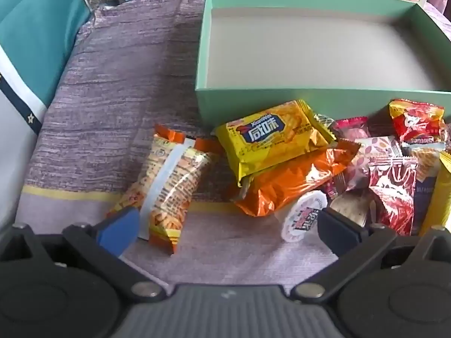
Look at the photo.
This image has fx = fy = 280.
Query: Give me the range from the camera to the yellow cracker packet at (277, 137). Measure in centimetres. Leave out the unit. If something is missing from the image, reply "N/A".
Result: 22.0
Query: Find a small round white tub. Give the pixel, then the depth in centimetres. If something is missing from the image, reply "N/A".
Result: (303, 218), 21.0cm
